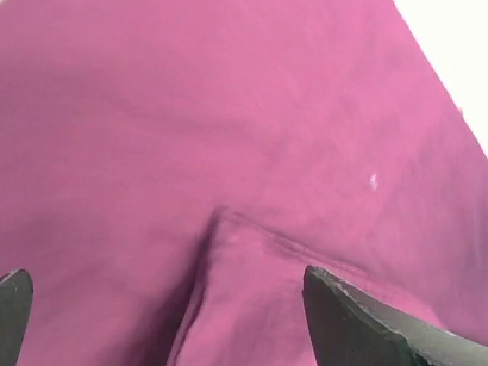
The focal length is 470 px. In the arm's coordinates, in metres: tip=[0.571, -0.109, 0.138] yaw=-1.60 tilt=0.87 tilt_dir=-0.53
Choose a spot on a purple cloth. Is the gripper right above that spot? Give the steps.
Purple cloth: at (192, 61)
Going straight down, the gripper lands at: (70, 222)
Offset right in the picture: about 0.072 m
Offset up in the picture: about 0.089 m
Picture right, in the arm's axes = (cos(yaw), sin(yaw)) = (cos(-1.60), sin(-1.60)) = (-0.029, -1.000)
Picture up, in the arm's axes = (-sin(yaw), cos(yaw)) = (1.000, -0.029)
Move = offset right * picture right + offset up * picture up = 0.072 * (-0.029, -1.000) + 0.089 * (1.000, -0.029) = (0.087, -0.075) m
Goal = tip + move = (0.571, -0.109) + (0.087, -0.075) = (0.658, -0.184) m
Distance to move = sqrt(0.087^2 + (-0.075)^2) = 0.115 m
Lined up (within 0.02 m)? 0.115 >= 0.02, so no
